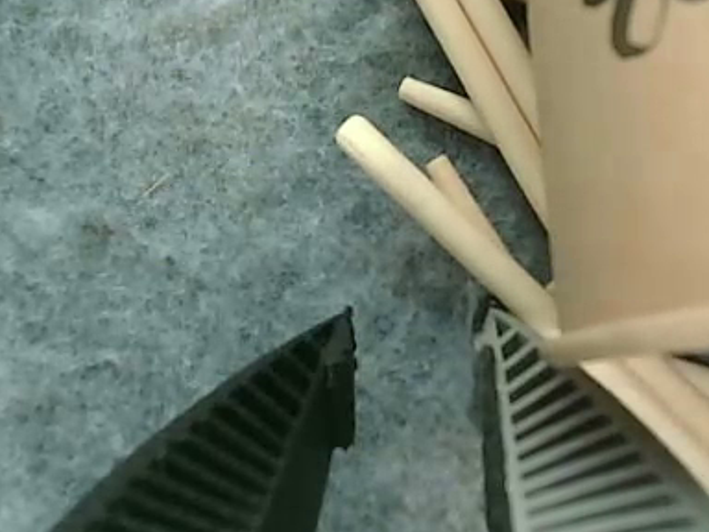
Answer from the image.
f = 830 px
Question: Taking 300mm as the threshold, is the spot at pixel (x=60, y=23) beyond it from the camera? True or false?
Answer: false

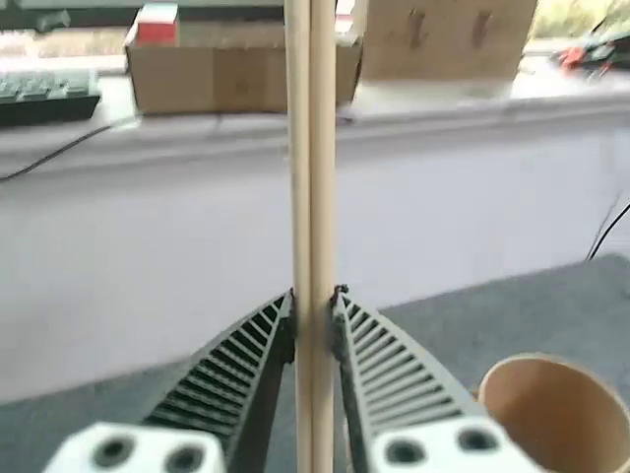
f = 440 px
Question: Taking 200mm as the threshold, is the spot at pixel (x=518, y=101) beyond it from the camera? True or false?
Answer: true

